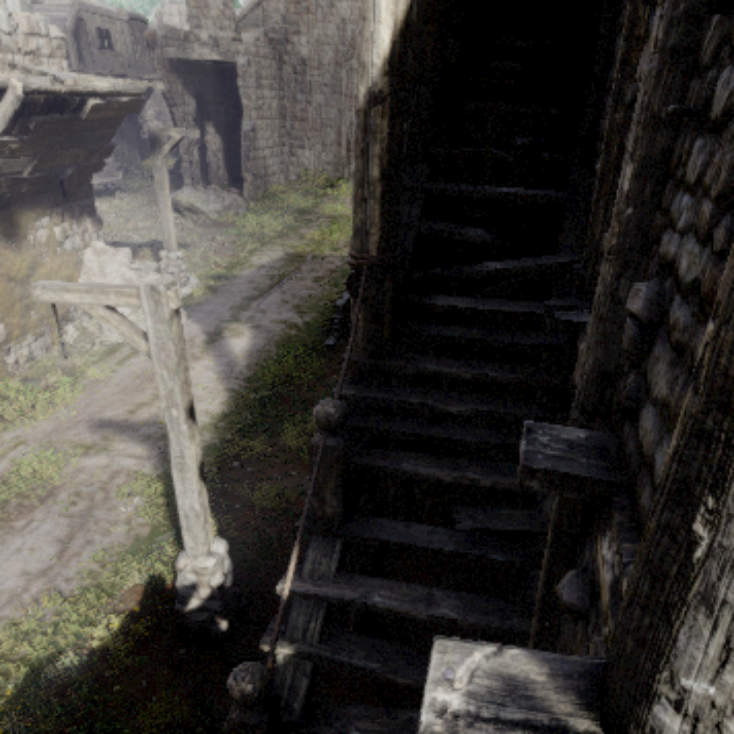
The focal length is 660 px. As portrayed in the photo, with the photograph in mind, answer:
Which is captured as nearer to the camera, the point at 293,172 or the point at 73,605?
the point at 73,605

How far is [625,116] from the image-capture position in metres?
5.28

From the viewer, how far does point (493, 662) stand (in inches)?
70.7

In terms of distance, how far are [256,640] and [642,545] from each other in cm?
842

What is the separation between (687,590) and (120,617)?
9.43 m

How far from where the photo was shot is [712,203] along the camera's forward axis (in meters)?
2.20

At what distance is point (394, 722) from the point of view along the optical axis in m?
5.03

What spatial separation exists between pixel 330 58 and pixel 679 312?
3635cm

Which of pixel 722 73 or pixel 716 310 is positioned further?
pixel 722 73

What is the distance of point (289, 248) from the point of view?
86.7 feet

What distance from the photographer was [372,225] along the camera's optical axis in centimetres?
630

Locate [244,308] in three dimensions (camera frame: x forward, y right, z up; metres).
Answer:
(20.84, -3.54, 1.58)

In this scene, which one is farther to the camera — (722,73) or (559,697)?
(722,73)

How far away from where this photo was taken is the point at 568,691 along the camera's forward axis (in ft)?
5.52

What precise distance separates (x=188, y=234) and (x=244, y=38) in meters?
9.22

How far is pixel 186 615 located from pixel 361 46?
712 centimetres

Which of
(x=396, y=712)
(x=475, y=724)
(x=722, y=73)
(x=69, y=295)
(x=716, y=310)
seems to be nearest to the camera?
(x=716, y=310)

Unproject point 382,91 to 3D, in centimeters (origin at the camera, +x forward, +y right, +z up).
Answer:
(594, 18, 225)

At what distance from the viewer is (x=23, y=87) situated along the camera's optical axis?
14.3 meters

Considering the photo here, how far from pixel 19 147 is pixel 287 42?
2287 centimetres

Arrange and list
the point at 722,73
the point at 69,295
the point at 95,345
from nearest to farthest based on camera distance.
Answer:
1. the point at 722,73
2. the point at 69,295
3. the point at 95,345

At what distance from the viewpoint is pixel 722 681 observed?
48.2 inches

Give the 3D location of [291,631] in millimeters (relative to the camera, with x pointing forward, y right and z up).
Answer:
(5477, -630, -2284)
